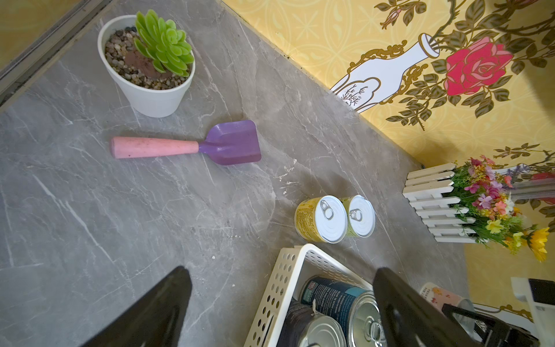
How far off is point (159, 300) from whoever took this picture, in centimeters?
About 8 cm.
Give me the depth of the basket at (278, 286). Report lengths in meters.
About 0.28 m.
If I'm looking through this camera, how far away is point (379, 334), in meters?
About 0.26 m.
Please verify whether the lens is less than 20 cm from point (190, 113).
No.
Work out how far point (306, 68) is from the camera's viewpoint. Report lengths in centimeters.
About 49 cm.
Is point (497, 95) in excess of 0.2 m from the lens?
Yes.
